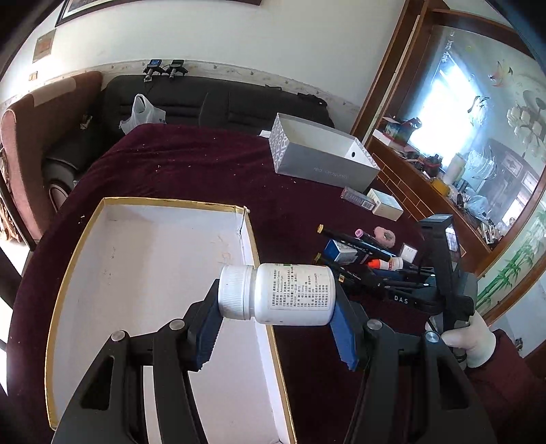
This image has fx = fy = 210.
The dark sofa at (x=218, y=102) or the spot at (x=141, y=97), which one's closer? spot at (x=141, y=97)
In this picture, how far from the camera is the spot at (x=166, y=85) (inches)? Number only. 39.3
Report the depth value at the spot at (x=157, y=145). Answer in inches. Number only. 17.1
Tell me which of the spot at (x=356, y=88) and the spot at (x=360, y=238) sits nearer to the lens. spot at (x=360, y=238)
Say the depth of the spot at (x=354, y=103). Answer in inches. Number only. 62.3
From where this photo was taken, how far away is the spot at (x=125, y=159) (inches)? Number only. 14.0
